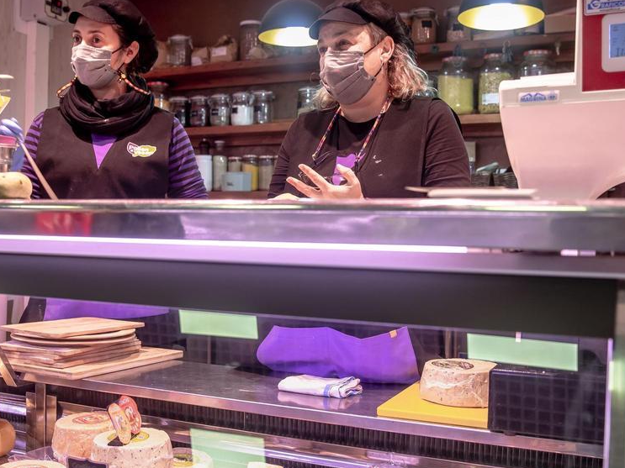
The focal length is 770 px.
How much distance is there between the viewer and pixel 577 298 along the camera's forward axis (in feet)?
2.58

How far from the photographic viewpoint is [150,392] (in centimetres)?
146

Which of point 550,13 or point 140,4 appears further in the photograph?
point 140,4

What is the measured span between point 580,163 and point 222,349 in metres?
0.77

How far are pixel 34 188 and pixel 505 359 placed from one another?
5.97ft

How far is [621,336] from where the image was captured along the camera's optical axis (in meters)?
0.77

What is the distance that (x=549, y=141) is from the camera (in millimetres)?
1198

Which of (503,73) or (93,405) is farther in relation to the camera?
(503,73)

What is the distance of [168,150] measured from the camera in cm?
268

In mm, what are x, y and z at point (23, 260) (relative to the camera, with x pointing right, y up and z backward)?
(-403, -36, -1050)

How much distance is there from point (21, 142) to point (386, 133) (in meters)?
1.31

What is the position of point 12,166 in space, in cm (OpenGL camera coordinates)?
(-53, 12, -133)

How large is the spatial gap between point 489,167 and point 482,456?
3.22 m

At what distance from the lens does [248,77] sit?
5.69 m

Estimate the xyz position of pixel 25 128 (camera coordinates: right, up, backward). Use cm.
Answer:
(-200, 74, -529)

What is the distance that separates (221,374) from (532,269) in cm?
89

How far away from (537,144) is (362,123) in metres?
1.30

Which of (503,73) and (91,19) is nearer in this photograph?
(91,19)

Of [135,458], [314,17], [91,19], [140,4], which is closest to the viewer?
[135,458]

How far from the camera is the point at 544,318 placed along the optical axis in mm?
792

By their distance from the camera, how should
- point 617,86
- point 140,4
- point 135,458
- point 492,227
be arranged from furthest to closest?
1. point 140,4
2. point 135,458
3. point 617,86
4. point 492,227

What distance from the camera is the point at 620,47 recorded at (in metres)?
1.09

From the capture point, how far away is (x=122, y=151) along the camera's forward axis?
264 cm
